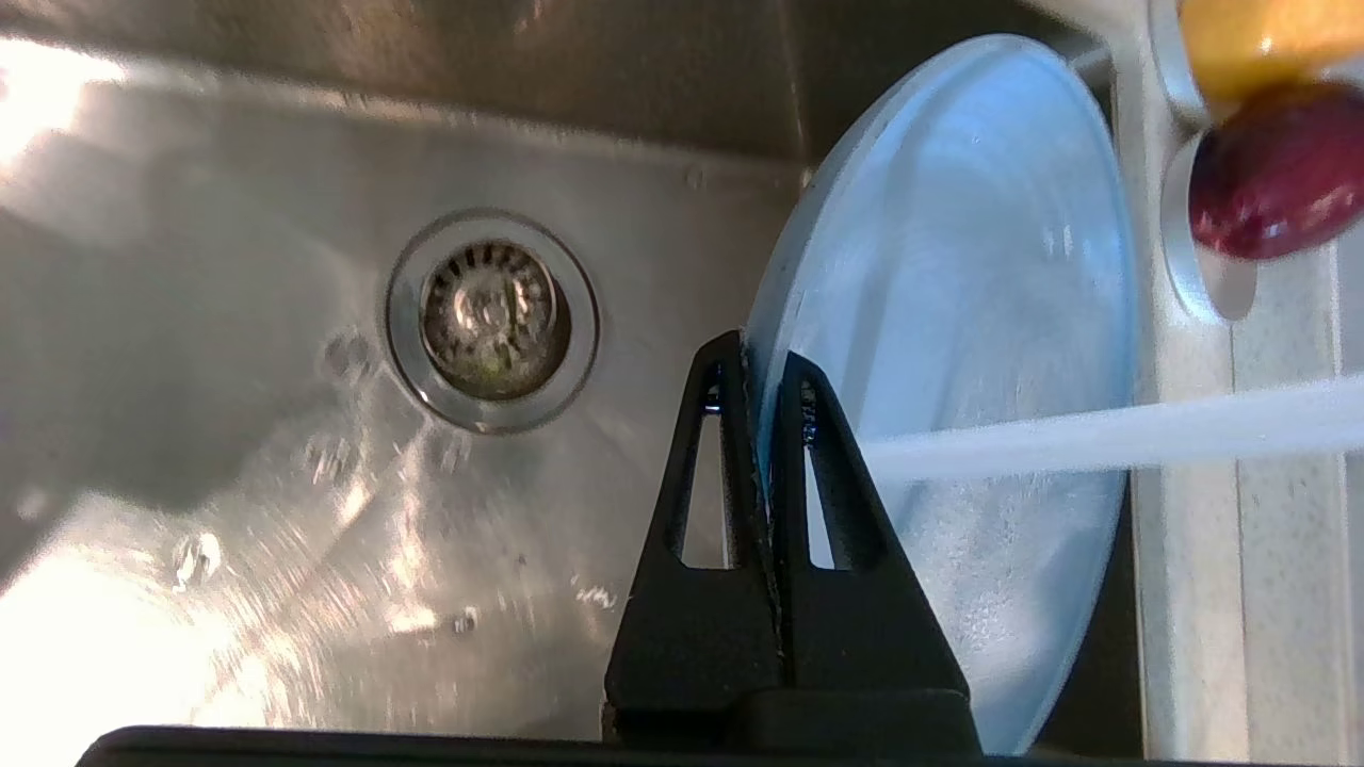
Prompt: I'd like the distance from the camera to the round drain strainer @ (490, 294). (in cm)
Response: 36.0

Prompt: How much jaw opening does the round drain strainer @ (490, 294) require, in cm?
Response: 11.2

